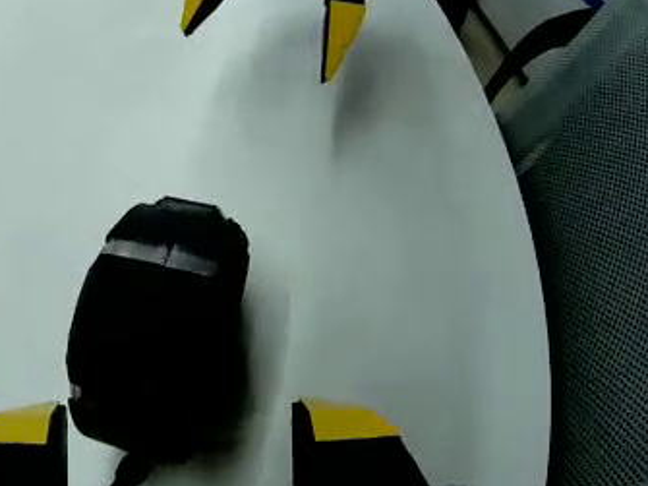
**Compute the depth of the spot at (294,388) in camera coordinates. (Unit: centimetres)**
17.0

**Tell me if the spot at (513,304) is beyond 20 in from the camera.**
no

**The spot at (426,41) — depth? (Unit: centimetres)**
35.5

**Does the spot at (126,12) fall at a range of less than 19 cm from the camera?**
no

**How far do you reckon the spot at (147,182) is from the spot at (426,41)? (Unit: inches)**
11.6

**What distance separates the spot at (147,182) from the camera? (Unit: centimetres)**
20.9

